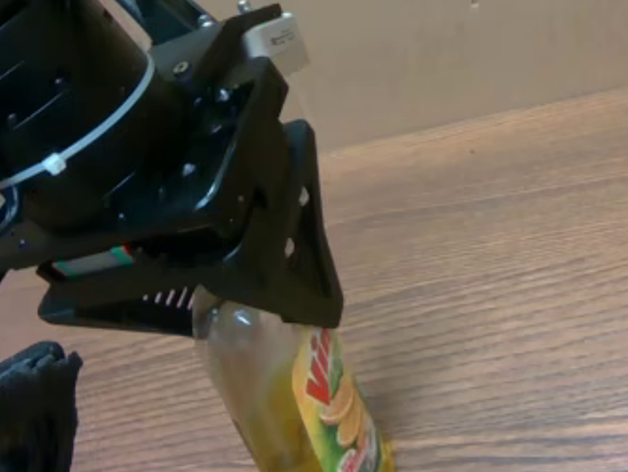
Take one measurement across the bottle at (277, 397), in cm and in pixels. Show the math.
Real span ≈ 4.6 cm
Edge pixels: (232, 419), (343, 367)
Span in pixels = √((343 − 232)² + (419 − 367)²) = 123 px
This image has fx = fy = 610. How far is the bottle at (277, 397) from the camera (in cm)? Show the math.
Distance = focal length × real span ÷ span in pixels = 610 × 4.6 ÷ 123 = 22.8 cm
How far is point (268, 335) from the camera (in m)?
0.22
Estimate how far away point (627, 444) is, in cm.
27.1
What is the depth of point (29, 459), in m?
0.08
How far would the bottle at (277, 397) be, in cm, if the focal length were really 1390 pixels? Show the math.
Distance = focal length × real span ÷ span in pixels = 1390 × 4.6 ÷ 123 = 52.0 cm
